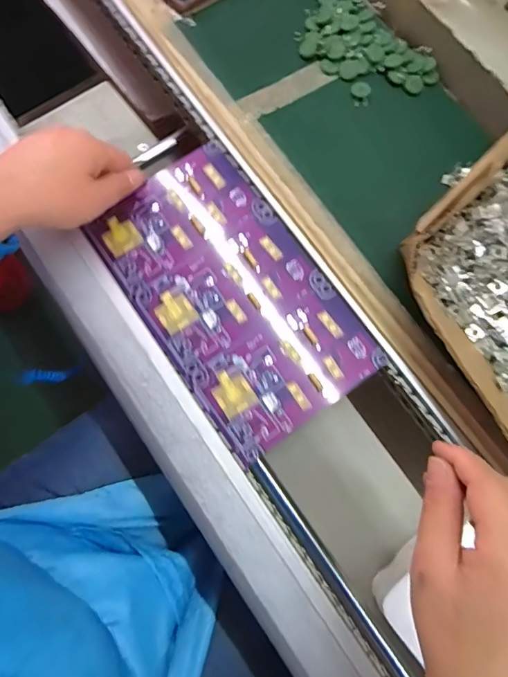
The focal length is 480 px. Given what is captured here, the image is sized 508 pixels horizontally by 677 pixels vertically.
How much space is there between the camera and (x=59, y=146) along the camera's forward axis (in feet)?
1.066

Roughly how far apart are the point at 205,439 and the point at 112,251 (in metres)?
0.178

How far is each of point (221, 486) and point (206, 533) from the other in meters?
0.035

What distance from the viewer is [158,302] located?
399 millimetres

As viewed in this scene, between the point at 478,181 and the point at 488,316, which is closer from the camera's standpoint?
the point at 478,181

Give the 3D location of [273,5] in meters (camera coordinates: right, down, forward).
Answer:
(0.022, -0.379, 0.541)

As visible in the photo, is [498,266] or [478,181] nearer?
[478,181]

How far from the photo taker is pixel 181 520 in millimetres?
528

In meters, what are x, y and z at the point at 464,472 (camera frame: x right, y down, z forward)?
(0.116, 0.073, 0.261)

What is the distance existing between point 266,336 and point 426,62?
0.297m

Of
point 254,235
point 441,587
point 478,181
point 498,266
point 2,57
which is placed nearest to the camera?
point 441,587

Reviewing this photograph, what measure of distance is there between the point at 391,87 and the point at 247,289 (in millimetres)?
237

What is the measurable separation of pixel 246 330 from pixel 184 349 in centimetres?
5.3

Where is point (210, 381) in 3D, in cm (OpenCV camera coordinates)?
(-3.5, 3.5, 38.3)

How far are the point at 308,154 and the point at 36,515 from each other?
1.432 feet

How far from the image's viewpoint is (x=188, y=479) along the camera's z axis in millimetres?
352

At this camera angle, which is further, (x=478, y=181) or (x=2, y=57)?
(x=2, y=57)

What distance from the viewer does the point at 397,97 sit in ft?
1.444

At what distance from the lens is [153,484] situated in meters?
0.520

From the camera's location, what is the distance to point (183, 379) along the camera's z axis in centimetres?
38.4

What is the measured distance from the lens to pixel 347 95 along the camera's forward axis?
0.436m

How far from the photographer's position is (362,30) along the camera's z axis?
0.443 meters

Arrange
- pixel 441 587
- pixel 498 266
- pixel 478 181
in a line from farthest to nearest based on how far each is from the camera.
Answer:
pixel 498 266, pixel 478 181, pixel 441 587
